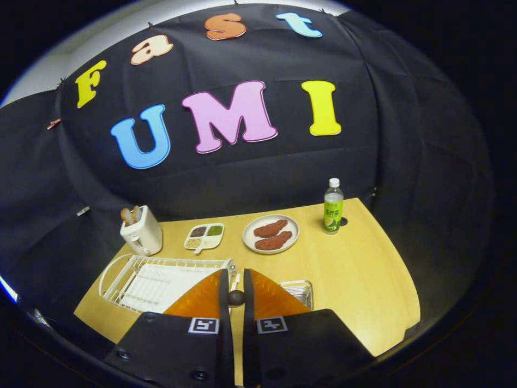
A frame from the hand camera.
A box must be placed so both the green-labelled bottle located at 333,208 and the white toaster located at 142,233 are to its left in the image. Which one should it sit just beside, the green-labelled bottle located at 333,208 or the white toaster located at 142,233?
=> The green-labelled bottle
Answer false or true: the green-labelled bottle located at 333,208 is to the right of the white toaster located at 142,233.
=> True
